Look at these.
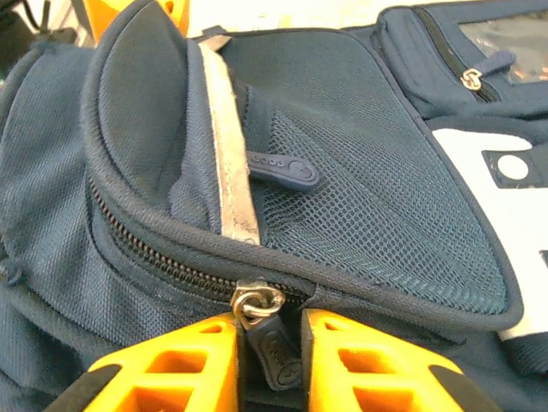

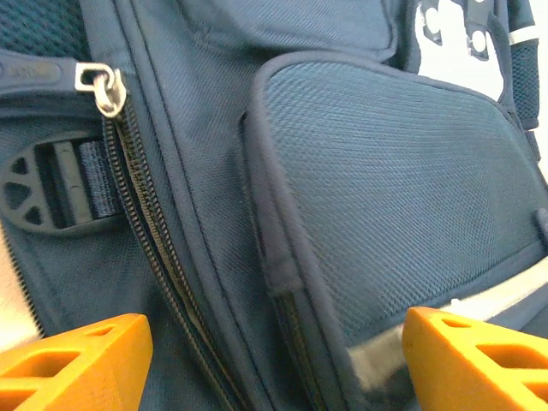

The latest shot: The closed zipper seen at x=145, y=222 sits 100 mm from the camera.
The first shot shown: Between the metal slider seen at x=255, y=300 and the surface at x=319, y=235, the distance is 27 mm.
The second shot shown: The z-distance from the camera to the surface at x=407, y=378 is 97 mm.
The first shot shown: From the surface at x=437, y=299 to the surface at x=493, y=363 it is 57 mm.
